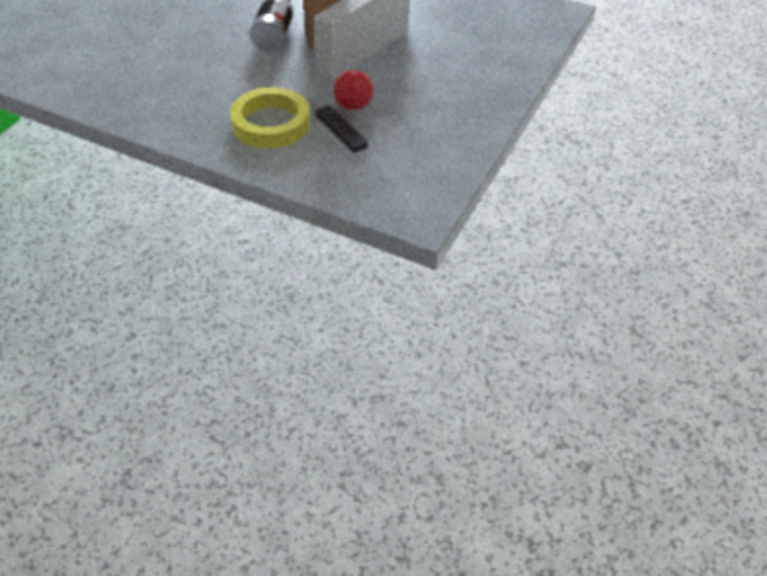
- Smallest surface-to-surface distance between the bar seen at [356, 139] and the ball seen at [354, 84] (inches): 0.4
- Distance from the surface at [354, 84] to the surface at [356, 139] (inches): 3.1
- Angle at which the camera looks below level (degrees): 48
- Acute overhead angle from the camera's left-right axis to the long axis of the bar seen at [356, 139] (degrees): 56
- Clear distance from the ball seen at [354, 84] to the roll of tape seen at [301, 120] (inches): 1.5
